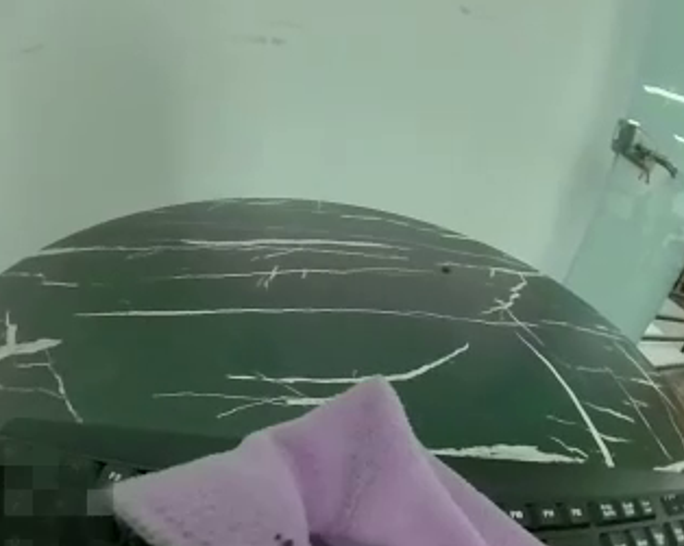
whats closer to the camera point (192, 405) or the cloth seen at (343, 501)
the cloth seen at (343, 501)
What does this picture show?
A soft piece of fabric lies over a black keyboard on a dark, marble-patterned table with a curved edge, with a pale surface beyond it.
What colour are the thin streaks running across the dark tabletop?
The streaks are white.
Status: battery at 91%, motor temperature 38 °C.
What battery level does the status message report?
The battery is at 91%.
